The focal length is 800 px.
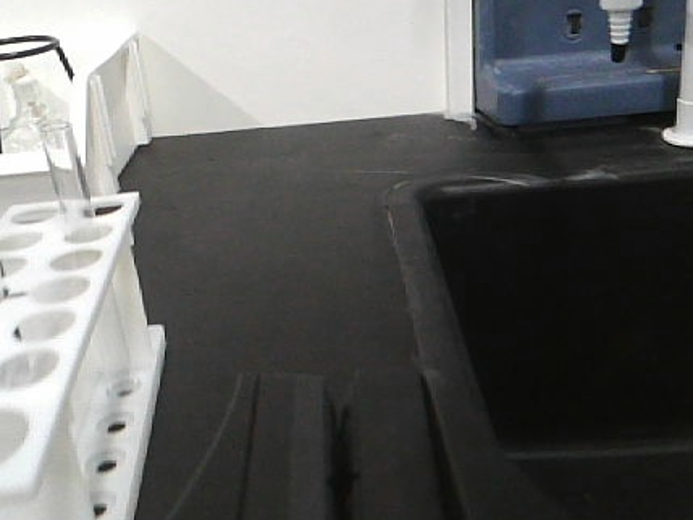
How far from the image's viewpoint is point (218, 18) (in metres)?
0.797

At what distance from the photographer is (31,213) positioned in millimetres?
430

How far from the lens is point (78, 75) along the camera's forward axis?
25.18 inches

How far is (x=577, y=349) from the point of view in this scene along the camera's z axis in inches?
28.18

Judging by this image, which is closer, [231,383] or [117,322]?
[117,322]

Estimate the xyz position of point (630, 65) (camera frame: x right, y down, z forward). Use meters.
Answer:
(0.268, -0.184, 0.753)

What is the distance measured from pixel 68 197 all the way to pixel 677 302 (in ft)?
1.725

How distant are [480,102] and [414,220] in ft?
0.799

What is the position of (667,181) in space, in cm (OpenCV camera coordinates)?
(26.0, -6.4, 65.3)

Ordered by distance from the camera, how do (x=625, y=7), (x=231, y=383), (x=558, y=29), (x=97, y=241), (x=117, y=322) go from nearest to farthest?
(x=97, y=241)
(x=117, y=322)
(x=231, y=383)
(x=625, y=7)
(x=558, y=29)

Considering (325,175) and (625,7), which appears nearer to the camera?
(625,7)

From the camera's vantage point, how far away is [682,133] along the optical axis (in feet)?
2.290

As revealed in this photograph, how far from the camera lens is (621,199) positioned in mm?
656

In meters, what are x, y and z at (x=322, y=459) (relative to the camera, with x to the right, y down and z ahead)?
(-0.003, 0.023, 0.095)

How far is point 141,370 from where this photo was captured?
0.438 metres

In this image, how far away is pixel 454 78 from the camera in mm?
820

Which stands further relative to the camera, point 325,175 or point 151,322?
point 325,175

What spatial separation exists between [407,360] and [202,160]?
0.394 m

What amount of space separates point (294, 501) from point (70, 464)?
0.227 m

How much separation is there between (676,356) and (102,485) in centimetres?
53.5

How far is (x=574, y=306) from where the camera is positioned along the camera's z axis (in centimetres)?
69.7

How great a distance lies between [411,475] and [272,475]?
0.016 m

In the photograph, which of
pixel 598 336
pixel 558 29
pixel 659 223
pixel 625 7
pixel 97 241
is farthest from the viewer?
pixel 558 29
